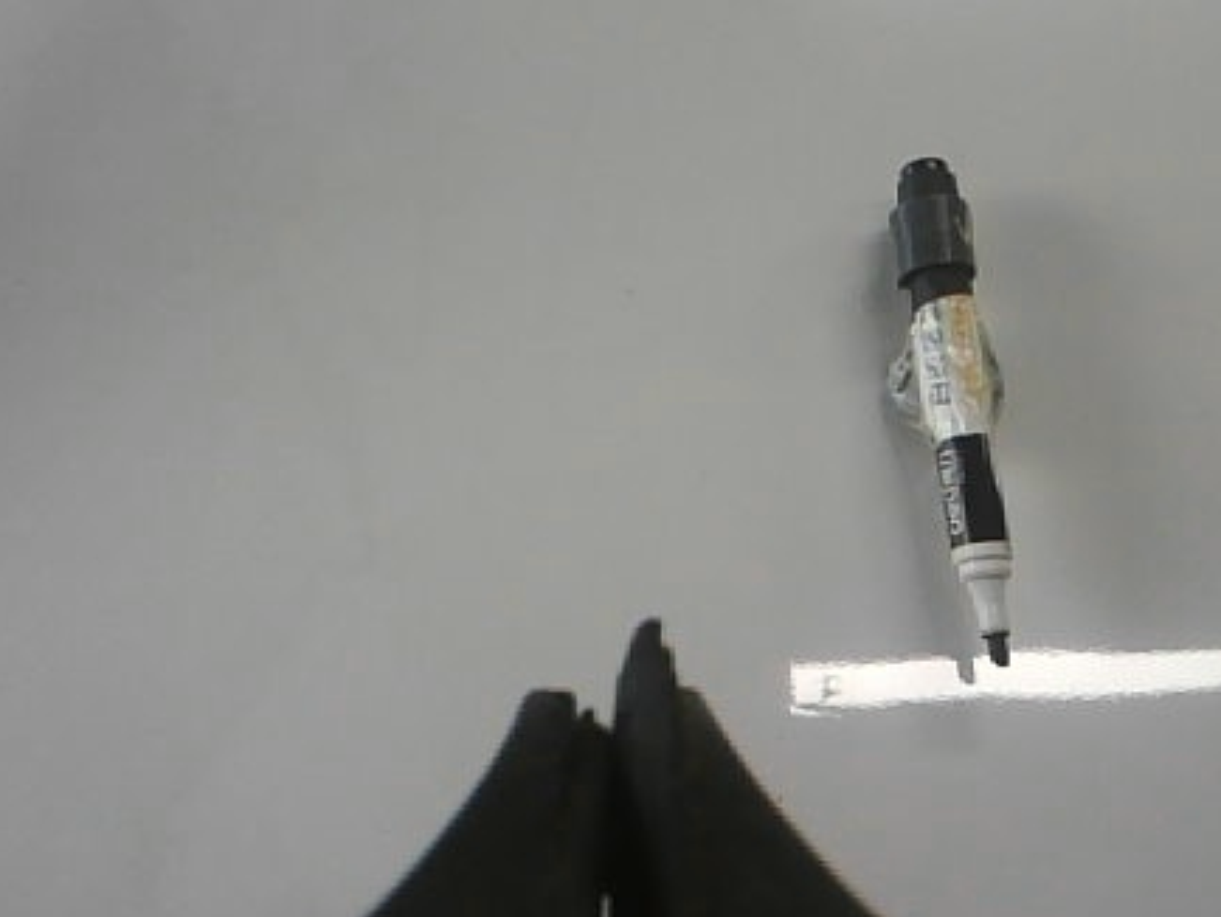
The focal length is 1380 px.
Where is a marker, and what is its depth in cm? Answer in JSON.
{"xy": [943, 375], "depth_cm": 35.9}
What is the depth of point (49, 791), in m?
0.373
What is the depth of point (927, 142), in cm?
40.2
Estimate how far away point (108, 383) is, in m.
0.400
